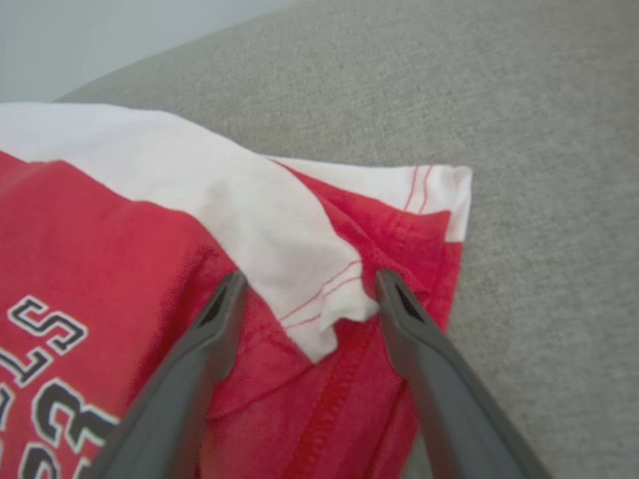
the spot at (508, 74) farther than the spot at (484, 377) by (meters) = 0.034
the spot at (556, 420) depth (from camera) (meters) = 0.076
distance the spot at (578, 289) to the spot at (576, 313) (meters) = 0.006
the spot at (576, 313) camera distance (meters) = 0.082
